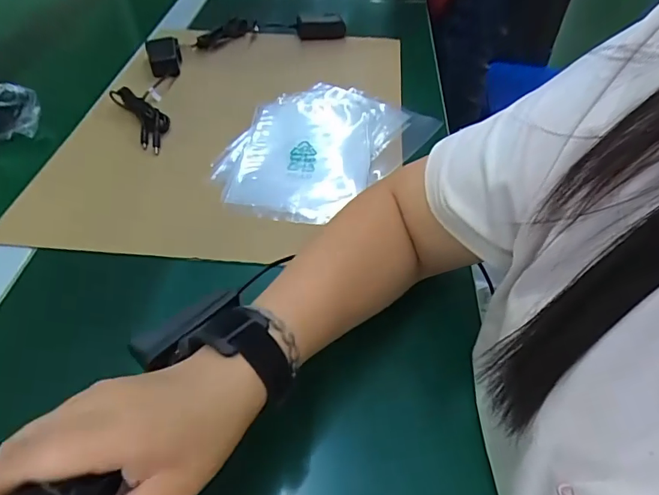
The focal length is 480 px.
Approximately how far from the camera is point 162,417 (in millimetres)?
213

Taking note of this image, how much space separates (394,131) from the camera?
1.889ft

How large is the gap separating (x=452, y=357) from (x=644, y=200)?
0.225 meters

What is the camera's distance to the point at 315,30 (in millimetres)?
751

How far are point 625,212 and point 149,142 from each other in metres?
0.499

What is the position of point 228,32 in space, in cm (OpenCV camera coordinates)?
(-15.7, -33.2, 73.9)

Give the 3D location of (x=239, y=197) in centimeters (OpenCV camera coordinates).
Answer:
(-9.3, -5.2, 49.6)

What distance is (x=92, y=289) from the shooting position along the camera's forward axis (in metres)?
0.467

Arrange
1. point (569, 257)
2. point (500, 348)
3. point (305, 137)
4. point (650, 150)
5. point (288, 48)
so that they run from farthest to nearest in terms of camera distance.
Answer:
point (288, 48) → point (305, 137) → point (500, 348) → point (569, 257) → point (650, 150)

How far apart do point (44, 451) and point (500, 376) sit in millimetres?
203

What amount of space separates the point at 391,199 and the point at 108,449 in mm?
227

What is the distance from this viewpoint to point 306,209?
477mm

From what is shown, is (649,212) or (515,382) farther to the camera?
(515,382)

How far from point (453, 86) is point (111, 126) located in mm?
659

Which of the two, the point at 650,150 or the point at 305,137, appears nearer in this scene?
the point at 650,150

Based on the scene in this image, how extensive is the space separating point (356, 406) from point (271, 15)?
36.89 inches

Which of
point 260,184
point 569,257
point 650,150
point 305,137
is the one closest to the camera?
point 650,150

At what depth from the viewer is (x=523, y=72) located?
4.594ft

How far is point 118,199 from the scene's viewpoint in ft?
1.786

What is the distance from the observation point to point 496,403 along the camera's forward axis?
238 mm

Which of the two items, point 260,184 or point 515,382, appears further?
point 260,184

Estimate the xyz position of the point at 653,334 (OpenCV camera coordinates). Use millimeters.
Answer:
(126, 34, 185)

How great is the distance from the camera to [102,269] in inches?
17.95
